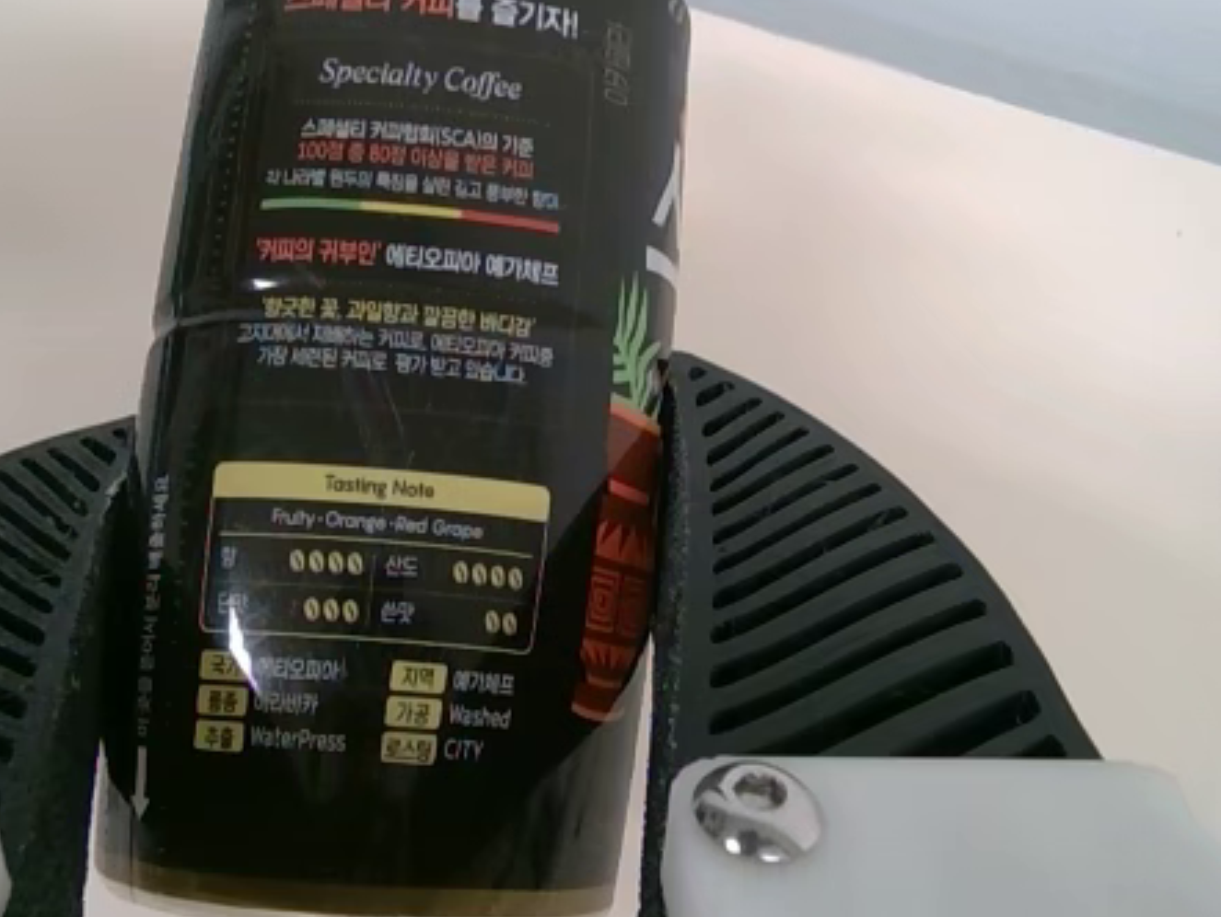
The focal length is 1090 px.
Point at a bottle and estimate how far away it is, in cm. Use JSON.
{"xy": [393, 501], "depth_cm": 9.8}
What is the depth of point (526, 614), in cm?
10.0
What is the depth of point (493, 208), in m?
0.104
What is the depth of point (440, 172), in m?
0.103
